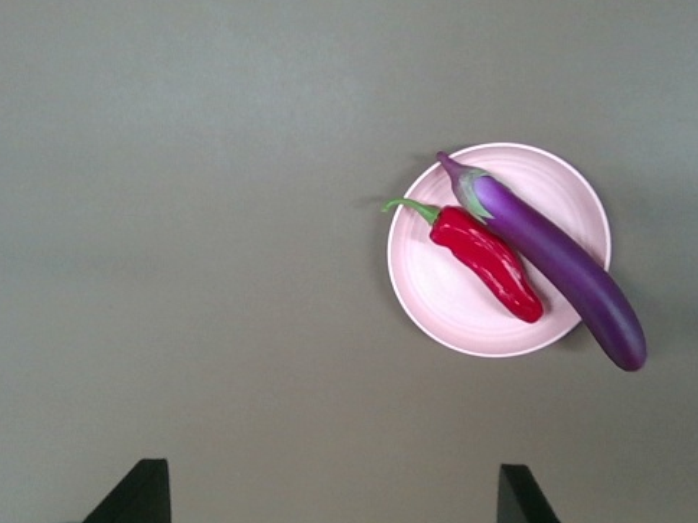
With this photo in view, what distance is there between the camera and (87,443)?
64.7 cm

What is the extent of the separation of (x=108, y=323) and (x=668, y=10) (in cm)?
61.2

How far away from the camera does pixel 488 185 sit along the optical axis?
1.539 ft

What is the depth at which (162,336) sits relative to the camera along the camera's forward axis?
603 millimetres

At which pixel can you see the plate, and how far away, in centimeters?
(437,301), 53.6 centimeters

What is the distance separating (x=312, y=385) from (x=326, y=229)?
0.167m

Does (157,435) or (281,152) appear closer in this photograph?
(281,152)

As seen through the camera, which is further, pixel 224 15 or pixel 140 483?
pixel 224 15

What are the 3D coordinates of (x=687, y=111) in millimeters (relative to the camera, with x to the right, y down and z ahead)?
(293, -130, 476)

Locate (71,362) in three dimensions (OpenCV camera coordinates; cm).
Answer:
(-30.9, 11.3, 62.7)

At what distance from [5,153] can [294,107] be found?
308 millimetres

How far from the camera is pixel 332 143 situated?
0.532 metres

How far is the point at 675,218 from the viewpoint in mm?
495

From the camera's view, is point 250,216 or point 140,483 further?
point 250,216

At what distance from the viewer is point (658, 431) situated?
0.537 meters

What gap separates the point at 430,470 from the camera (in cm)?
58.6

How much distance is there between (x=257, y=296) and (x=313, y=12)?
0.274m

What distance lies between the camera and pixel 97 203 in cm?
58.2
